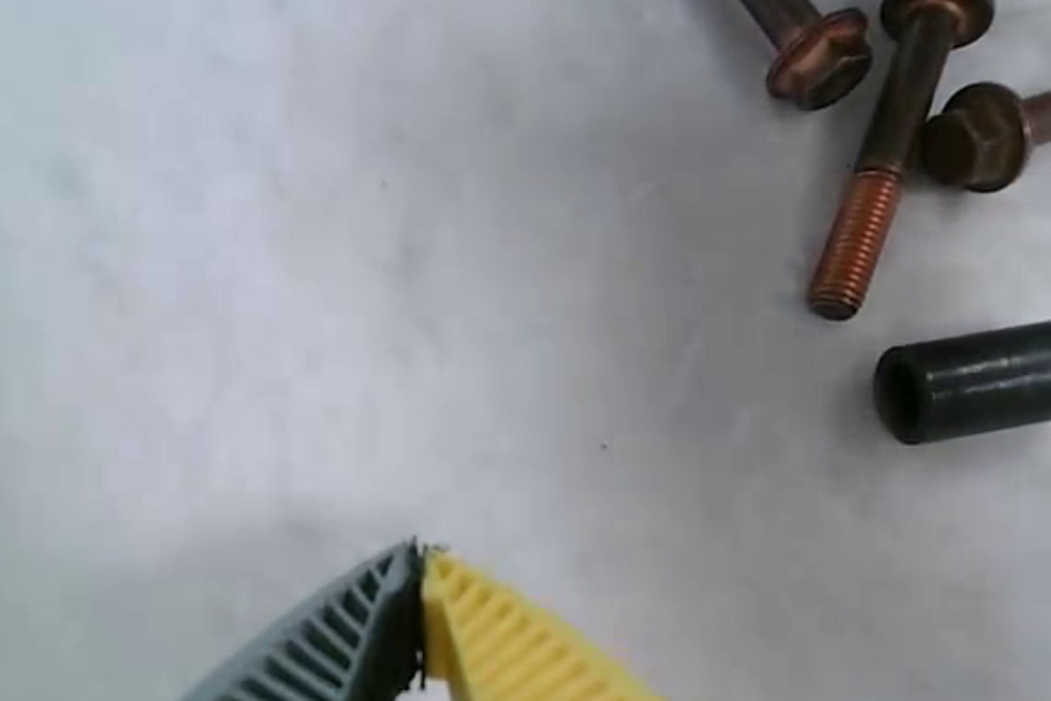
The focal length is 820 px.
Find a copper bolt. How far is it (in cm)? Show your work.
Location: (980, 144)
Edge pixels: (986, 82), (986, 192)
Apparent size = 192 − 82 = 110 px
Actual size ≈ 2.0 cm
Depth = focal length × actual size / apparent size = 820 × 2.0 / 110 = 14.9 cm
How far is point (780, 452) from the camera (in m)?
0.153
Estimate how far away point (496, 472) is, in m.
0.155
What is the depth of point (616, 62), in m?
0.173
